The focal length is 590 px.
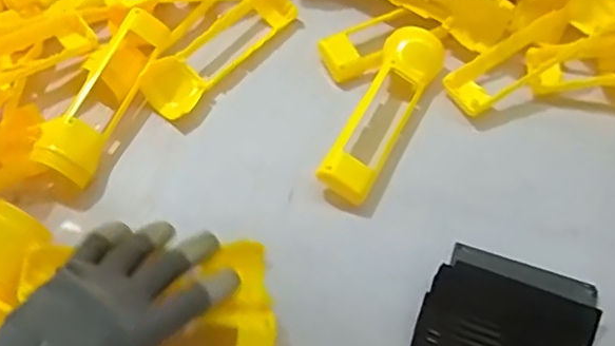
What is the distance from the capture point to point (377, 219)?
457mm

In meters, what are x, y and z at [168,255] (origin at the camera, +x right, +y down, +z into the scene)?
(-0.091, 0.054, 0.382)

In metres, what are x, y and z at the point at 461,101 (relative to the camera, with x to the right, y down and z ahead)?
(0.128, -0.061, 0.517)

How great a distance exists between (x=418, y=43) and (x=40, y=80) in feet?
1.13

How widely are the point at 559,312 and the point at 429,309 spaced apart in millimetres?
82

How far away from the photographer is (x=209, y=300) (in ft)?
1.21

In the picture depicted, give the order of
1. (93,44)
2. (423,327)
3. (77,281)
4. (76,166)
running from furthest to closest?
(93,44), (76,166), (423,327), (77,281)

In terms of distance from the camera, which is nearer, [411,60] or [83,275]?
[83,275]

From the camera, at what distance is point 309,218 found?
1.516 feet

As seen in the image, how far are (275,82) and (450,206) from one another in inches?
7.28

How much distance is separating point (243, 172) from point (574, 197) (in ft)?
0.82

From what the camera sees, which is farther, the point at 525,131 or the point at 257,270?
the point at 525,131

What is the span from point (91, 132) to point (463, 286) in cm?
30.5

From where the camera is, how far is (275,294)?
0.42m

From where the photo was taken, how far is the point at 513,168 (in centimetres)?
47.8

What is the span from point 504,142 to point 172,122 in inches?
10.73

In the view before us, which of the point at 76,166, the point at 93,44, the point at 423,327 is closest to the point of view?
the point at 423,327

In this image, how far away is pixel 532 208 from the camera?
45.8cm

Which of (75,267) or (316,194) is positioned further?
(316,194)

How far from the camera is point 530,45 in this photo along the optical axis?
51.9 centimetres

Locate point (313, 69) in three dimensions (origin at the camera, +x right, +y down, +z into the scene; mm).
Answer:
(5, -94, 533)

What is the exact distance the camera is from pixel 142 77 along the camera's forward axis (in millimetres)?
497

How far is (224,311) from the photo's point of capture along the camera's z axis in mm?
379
